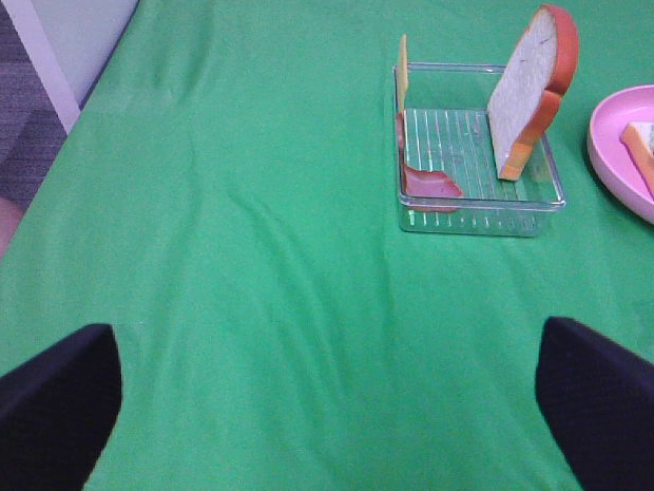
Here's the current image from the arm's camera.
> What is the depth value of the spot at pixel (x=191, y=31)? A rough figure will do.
That's 65 cm.
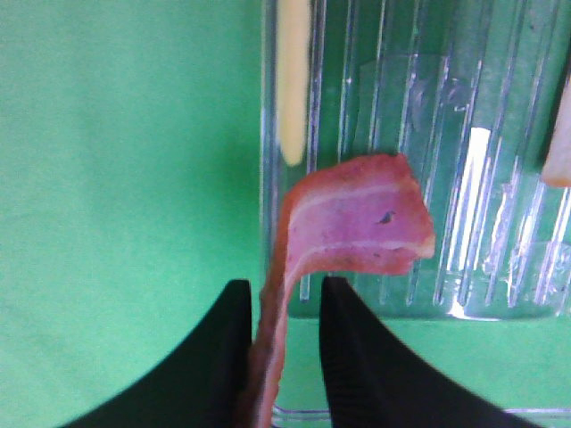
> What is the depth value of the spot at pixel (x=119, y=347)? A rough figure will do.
That's 19 cm.
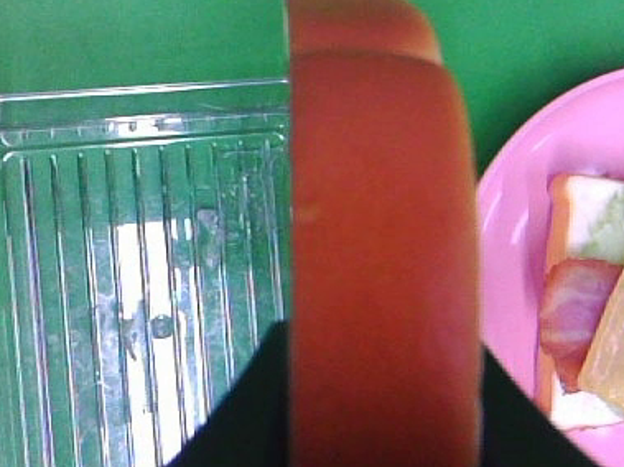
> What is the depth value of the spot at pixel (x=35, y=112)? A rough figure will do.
That's 34 cm.
